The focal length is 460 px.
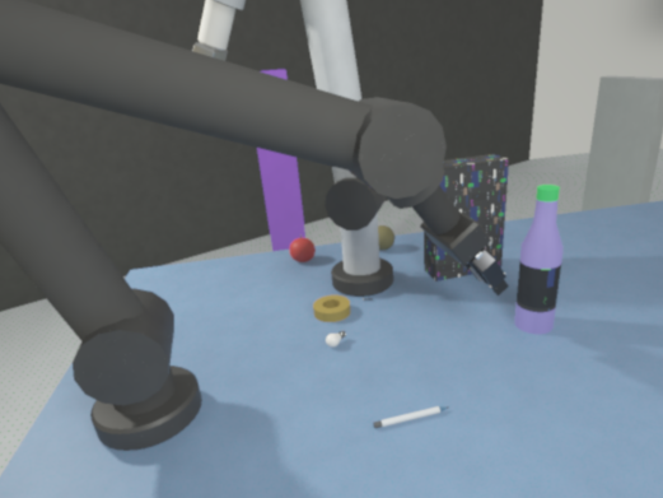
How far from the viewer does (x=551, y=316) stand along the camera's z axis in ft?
2.345

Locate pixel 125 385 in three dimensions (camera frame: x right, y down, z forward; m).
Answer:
(-0.241, 0.160, 0.549)

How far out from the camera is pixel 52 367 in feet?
7.746

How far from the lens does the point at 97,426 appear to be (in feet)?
1.890

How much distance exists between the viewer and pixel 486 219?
899 mm

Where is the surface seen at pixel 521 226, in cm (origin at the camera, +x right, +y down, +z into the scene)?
(48.4, -5.8, 116.6)

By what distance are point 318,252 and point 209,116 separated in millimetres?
663

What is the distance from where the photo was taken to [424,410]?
578mm

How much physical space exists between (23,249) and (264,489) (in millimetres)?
357

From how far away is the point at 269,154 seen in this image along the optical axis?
220.5 cm

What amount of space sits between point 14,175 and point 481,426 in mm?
579

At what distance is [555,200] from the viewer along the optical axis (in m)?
0.656

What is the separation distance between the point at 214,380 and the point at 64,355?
2.167 m

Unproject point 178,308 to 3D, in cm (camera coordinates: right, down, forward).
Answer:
(-29.7, 11.7, 91.5)

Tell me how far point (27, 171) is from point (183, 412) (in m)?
0.328

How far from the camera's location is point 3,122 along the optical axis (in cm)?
47.1

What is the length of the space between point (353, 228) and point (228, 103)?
0.417 meters

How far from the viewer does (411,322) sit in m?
0.789
